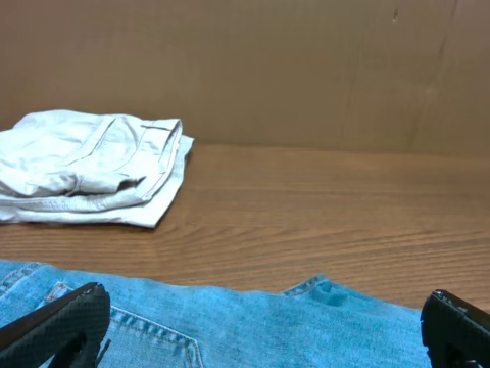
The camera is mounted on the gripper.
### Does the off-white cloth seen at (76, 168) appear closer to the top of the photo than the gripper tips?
Yes

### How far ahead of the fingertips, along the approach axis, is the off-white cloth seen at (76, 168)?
0.308 metres

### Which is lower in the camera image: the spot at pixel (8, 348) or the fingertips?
The spot at pixel (8, 348)

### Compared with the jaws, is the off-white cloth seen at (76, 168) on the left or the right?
Left

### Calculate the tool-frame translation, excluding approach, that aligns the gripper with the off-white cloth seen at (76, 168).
Left 0.241 metres; down 0.090 metres

